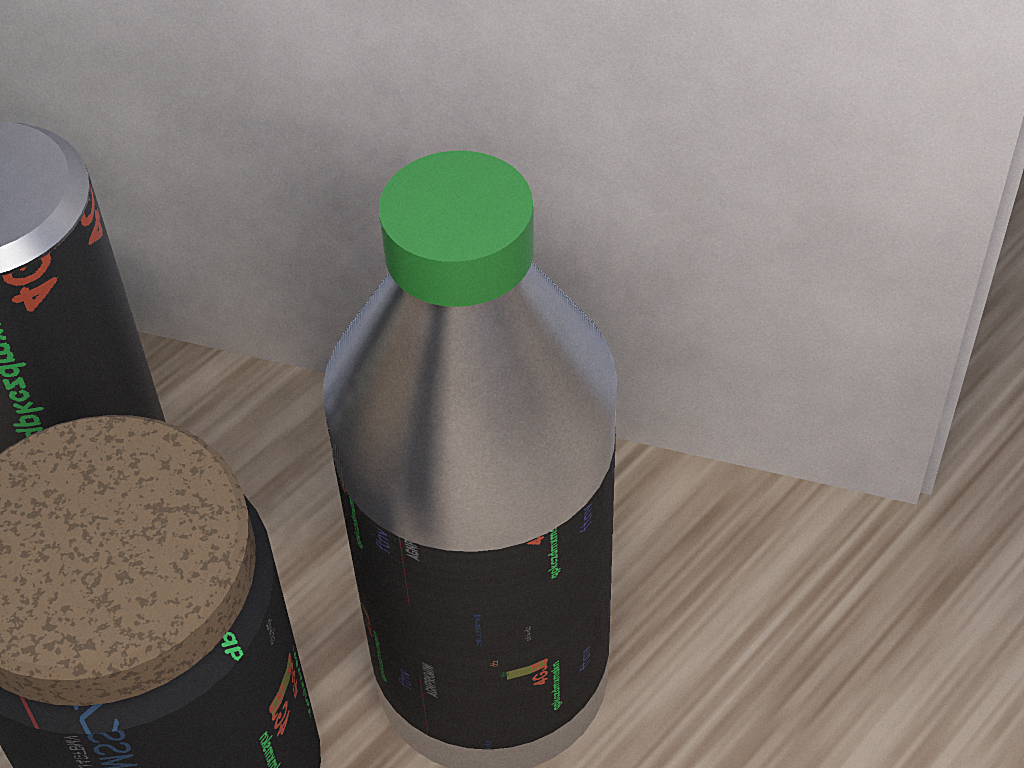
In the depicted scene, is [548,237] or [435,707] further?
[548,237]

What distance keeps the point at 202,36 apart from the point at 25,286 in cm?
8.5

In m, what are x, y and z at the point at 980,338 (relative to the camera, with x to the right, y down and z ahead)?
(0.148, -0.014, 0.546)

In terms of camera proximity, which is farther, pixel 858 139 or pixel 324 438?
pixel 324 438

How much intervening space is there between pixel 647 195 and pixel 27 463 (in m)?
0.17

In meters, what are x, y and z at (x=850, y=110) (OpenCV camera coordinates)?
(0.079, -0.063, 0.400)

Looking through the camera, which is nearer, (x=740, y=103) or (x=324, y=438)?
(x=740, y=103)

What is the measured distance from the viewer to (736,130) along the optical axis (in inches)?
16.35

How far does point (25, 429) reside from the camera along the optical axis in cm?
44.3

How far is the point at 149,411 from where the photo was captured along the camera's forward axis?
475 millimetres

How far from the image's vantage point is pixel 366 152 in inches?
18.11

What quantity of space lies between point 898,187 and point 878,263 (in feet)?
0.09

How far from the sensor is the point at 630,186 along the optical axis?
0.44 m

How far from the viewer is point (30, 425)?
0.44m

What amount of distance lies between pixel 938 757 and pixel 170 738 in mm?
207

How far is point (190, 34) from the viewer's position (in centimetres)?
44.5

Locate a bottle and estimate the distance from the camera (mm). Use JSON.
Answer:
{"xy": [476, 474], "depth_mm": 356}

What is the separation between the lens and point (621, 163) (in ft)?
1.43
